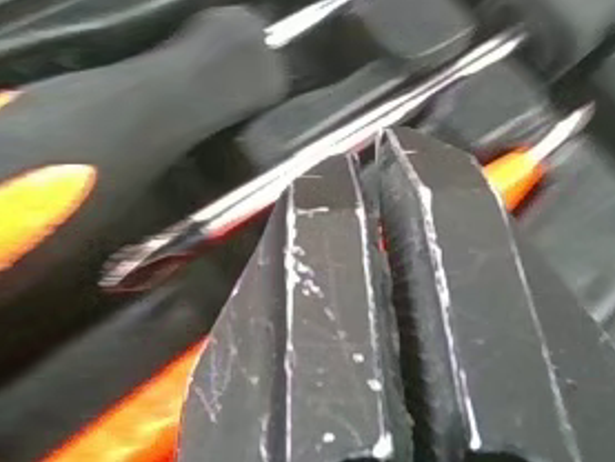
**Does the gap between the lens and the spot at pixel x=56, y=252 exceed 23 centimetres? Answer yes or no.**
no

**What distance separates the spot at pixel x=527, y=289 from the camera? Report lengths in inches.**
3

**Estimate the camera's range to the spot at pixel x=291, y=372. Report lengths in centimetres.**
6

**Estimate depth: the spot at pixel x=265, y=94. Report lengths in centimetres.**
14

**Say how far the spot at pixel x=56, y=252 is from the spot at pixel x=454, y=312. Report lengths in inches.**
3

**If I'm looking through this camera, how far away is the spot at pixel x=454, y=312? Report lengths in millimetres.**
65

